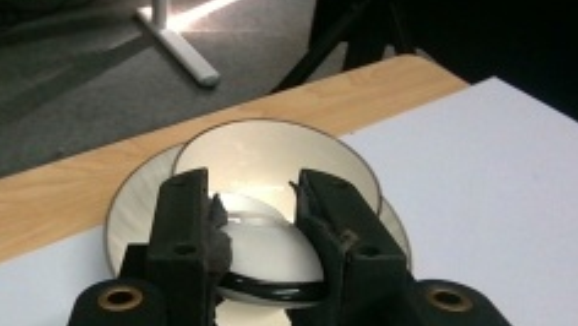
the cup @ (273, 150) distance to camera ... 0.33 m.
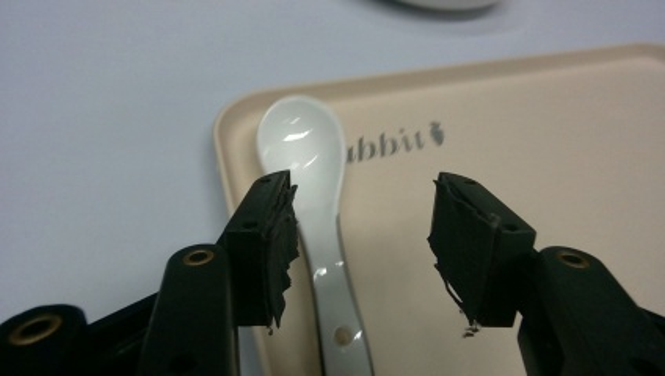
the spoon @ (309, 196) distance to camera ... 0.16 m.
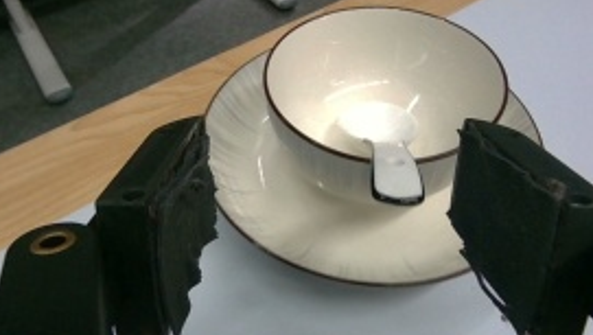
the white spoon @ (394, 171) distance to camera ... 0.16 m.
